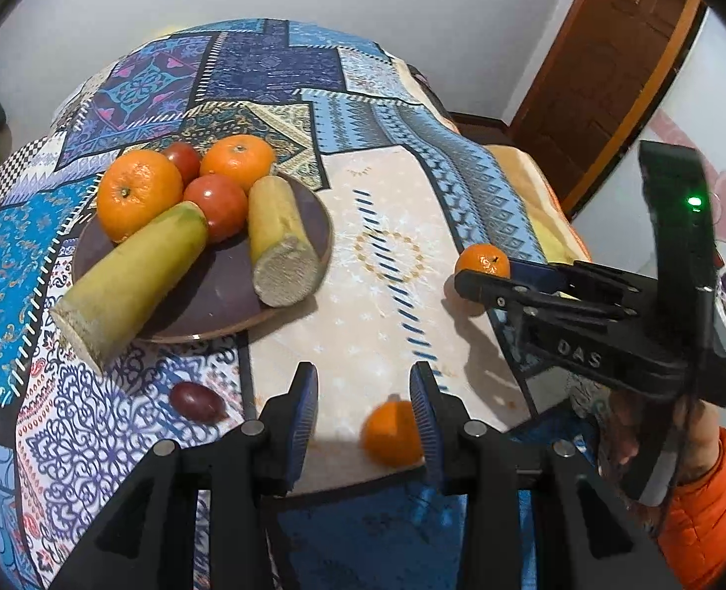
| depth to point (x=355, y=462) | 13.6 centimetres |
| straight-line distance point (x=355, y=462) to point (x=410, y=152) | 27.7 centimetres |
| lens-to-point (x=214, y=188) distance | 17.2 centimetres |
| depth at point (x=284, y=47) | 36.8 centimetres |
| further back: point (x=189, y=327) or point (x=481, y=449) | Point (x=189, y=327) |
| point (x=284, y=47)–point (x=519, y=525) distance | 58.2 centimetres |
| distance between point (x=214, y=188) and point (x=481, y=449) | 19.7 centimetres |
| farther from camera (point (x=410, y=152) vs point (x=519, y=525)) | Point (x=410, y=152) |
